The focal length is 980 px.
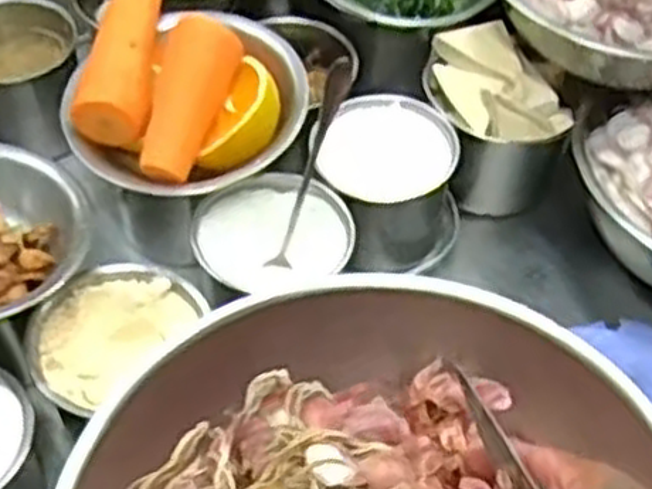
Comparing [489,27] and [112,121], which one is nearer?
[112,121]

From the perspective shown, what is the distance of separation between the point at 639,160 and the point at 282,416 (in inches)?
13.43

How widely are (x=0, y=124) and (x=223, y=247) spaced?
20.4 cm

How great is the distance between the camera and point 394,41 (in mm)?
769

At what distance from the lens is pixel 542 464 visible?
0.43 meters

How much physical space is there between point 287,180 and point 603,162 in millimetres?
216

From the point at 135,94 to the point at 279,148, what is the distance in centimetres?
9.3

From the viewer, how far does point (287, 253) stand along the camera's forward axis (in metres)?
0.63

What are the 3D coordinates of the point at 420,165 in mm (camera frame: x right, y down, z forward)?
(64, -52, 658)

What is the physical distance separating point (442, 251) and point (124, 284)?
244mm

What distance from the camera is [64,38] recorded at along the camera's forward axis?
755 mm

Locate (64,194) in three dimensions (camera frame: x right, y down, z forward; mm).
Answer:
(-155, -29, 594)

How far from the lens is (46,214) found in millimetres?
590

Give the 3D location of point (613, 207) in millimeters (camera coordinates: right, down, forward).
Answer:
(190, -24, 641)

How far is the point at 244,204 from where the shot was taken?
0.64m

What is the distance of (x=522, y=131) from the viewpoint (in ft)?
2.23

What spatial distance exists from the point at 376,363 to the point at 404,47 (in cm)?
28.4

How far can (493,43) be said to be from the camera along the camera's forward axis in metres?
0.70

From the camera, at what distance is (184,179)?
0.60 metres
